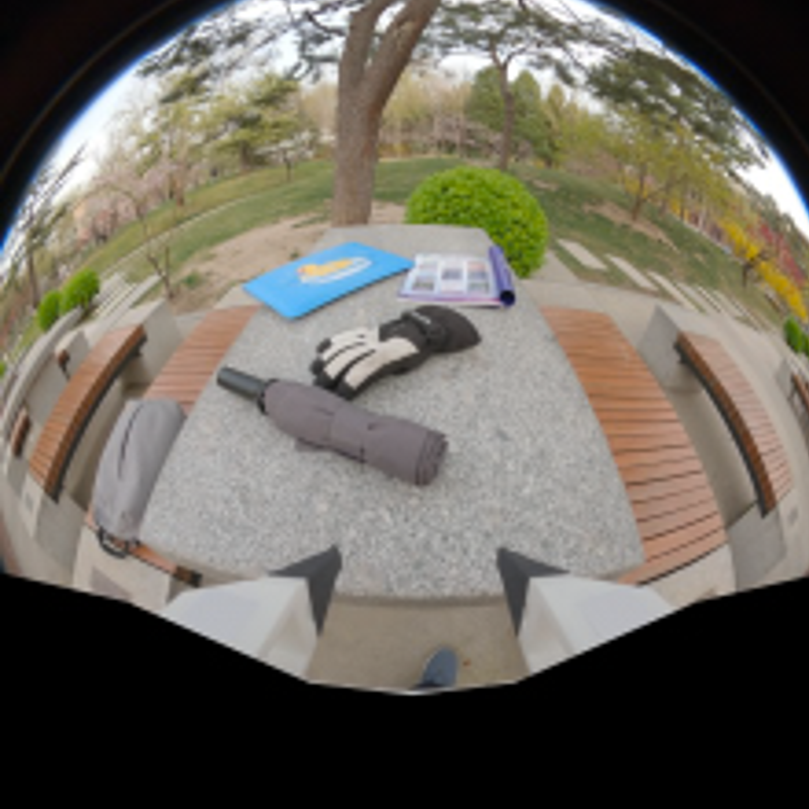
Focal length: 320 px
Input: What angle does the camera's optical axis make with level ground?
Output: 45°
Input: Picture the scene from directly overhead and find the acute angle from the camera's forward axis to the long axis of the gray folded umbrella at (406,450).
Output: 64°
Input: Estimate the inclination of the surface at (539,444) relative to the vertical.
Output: 90°
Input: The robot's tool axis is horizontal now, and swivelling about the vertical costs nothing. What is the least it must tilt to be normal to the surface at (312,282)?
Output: 85°
